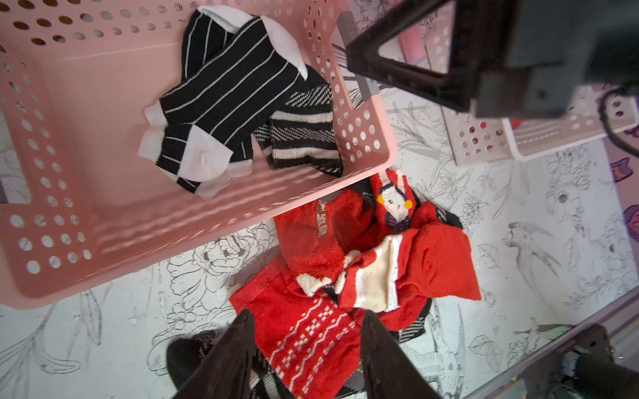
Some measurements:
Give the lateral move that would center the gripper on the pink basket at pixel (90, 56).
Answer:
left: 21.4 centimeters
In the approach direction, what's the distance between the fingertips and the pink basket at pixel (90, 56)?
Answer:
19.1 centimeters
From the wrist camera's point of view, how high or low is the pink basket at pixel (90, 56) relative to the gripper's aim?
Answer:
up: 10.4 centimeters
